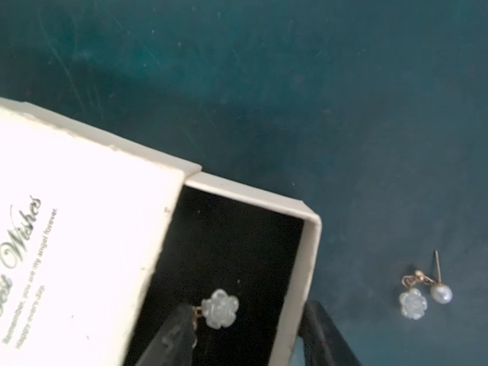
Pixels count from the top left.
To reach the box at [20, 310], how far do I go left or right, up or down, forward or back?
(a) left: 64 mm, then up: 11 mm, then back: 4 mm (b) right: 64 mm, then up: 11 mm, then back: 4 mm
a
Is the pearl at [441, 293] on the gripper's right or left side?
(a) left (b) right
b
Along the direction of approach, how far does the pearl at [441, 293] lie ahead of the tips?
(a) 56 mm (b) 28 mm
b
